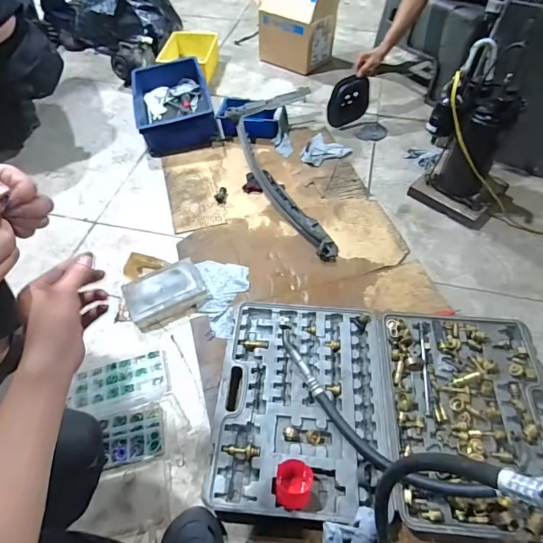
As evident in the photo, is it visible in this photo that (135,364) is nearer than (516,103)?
Yes

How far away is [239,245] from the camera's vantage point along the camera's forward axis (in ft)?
3.73

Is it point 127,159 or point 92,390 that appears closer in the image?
point 92,390

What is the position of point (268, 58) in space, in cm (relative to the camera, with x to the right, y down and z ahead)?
(-1.6, -103.5, 186.3)

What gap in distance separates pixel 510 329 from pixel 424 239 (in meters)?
0.35

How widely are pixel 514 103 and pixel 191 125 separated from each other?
1.01 metres

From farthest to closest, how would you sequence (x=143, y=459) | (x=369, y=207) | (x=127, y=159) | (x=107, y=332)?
(x=127, y=159) > (x=369, y=207) > (x=107, y=332) > (x=143, y=459)

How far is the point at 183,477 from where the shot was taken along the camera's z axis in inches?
29.97

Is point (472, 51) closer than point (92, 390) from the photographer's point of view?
No

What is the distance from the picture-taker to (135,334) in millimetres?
948

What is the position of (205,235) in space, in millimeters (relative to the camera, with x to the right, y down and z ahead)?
(-200, -109, 1163)

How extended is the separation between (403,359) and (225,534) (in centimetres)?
50.3

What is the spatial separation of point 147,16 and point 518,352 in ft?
6.73

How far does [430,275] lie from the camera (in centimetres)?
107.7

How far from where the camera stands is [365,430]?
0.79 metres

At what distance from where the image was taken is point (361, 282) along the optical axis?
105.4 centimetres

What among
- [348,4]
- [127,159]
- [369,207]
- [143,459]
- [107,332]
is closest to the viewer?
[143,459]

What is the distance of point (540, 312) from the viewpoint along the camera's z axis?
995 millimetres

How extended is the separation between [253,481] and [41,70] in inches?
55.47

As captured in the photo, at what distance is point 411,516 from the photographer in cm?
68.7

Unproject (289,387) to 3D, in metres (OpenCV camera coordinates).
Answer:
(0.040, 0.255, 0.845)

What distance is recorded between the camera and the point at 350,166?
1.38m

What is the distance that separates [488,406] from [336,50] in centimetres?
205.2
